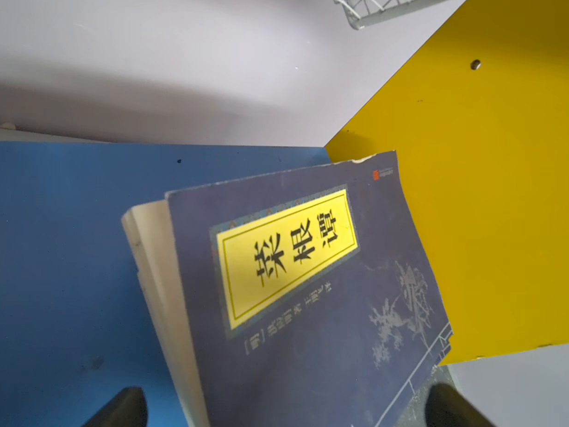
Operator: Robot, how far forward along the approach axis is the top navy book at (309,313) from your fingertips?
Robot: 4 cm.
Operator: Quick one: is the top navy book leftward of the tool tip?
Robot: No.
